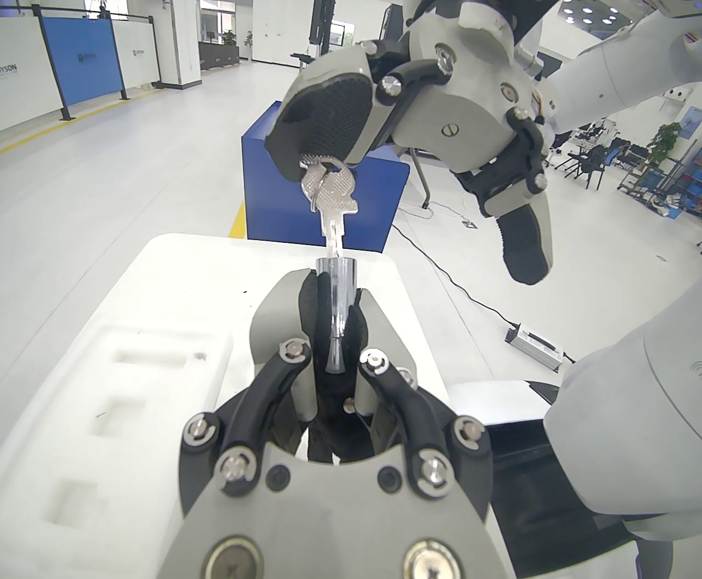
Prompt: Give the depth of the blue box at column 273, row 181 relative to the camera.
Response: ~0.641m.

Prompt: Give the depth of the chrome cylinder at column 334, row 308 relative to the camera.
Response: ~0.110m.

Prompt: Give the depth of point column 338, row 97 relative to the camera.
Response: ~0.105m.

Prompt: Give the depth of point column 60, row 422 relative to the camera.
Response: ~0.280m.

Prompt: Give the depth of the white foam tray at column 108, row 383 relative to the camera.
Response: ~0.325m.

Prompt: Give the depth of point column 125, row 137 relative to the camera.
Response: ~2.607m.

